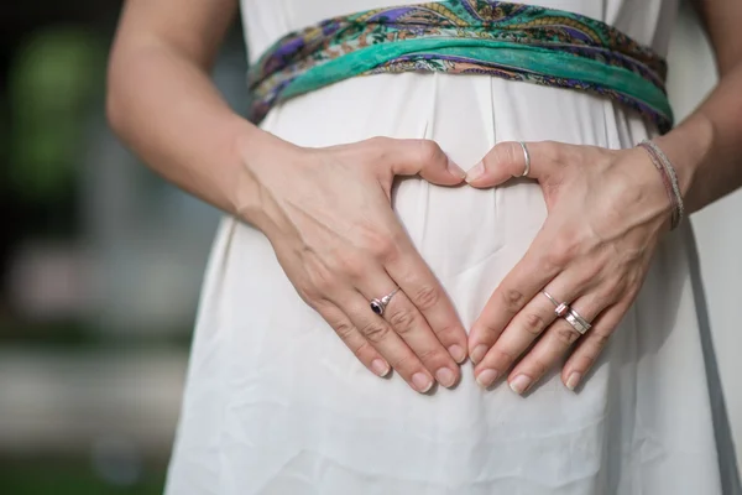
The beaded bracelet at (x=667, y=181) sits 83.7 centimetres from the camera.
